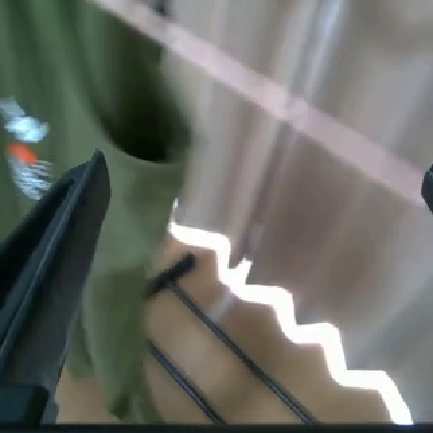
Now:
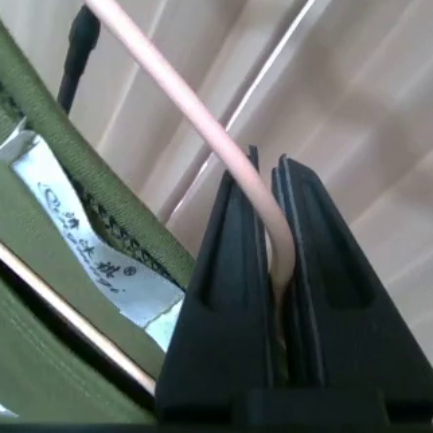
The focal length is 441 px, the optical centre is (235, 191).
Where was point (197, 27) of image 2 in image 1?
[269, 12]
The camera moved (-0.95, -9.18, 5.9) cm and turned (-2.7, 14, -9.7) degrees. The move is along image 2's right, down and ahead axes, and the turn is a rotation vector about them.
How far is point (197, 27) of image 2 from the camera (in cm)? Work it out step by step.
In image 1: (269, 12)
Lens distortion: small
Corrected for the turn = (269, 12) rotated by (2.7, -14, 9.7) degrees = (193, -14)
Shift in y = -14 - 27 = -41 px
Pixels from centre = -14 - 191 = -205 px
Depth = (focal length * move down - pixels from centre * move ahead) / shift = (441 * (-9.18) - (-205) * 5.9) / (-41) = (-4048.38 - (-1209.5)) / (-41) = -2838.88 / (-41) = 69.2 cm
